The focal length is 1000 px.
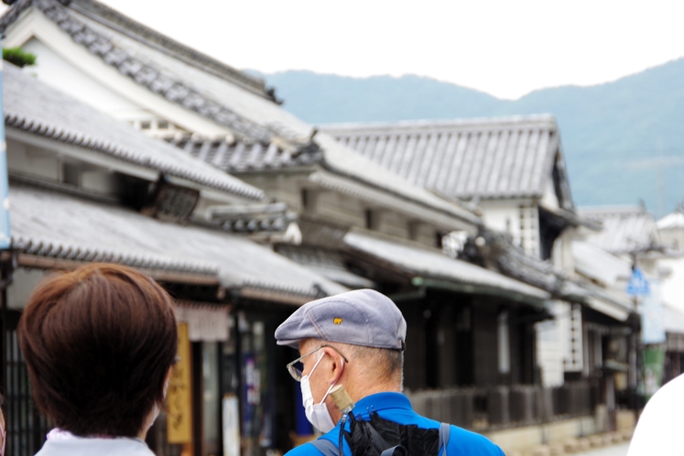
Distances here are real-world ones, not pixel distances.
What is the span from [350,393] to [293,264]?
1075cm

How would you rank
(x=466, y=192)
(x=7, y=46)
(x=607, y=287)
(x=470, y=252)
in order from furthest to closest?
1. (x=607, y=287)
2. (x=466, y=192)
3. (x=470, y=252)
4. (x=7, y=46)

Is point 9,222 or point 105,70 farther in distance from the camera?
point 105,70

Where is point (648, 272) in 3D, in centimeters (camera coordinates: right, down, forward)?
(1433, 207, 4666)

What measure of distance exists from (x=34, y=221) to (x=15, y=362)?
47.4 inches

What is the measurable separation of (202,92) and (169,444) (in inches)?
299

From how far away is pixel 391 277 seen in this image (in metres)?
16.8

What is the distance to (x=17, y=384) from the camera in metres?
8.39

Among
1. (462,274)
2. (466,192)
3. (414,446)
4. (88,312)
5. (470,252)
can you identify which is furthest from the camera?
(466,192)

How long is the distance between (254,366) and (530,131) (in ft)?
65.3

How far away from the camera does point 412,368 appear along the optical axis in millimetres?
19578

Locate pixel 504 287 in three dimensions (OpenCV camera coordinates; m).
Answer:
(3.25, 1.19, 20.05)

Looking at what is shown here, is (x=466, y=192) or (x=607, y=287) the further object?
(x=607, y=287)

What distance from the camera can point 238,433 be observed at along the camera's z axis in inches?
475

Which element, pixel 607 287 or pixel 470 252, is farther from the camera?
pixel 607 287

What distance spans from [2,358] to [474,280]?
1183 centimetres

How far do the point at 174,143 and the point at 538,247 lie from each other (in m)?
16.8

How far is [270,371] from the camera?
14.4 metres

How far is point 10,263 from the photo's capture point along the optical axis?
23.1 feet

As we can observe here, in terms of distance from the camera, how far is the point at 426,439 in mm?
3000

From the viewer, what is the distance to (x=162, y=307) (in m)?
2.44

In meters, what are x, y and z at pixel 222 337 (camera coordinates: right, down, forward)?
(-1.40, 1.28, 11.66)

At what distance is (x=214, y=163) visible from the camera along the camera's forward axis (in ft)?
49.9
